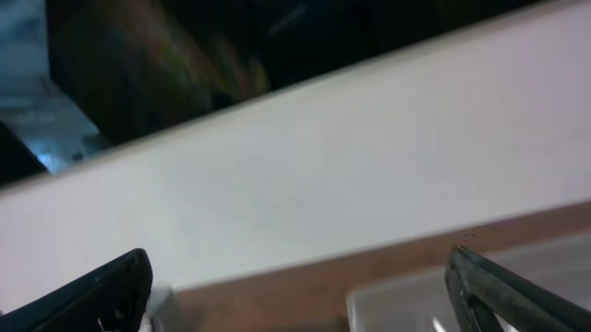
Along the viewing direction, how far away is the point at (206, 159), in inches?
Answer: 26.3 inches
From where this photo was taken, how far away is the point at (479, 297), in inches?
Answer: 3.1 inches
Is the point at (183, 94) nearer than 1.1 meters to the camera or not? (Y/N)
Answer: Y
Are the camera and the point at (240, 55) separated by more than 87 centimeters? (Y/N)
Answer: N
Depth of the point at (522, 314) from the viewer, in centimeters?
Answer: 6.5 centimeters
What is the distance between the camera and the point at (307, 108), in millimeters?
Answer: 618 millimeters
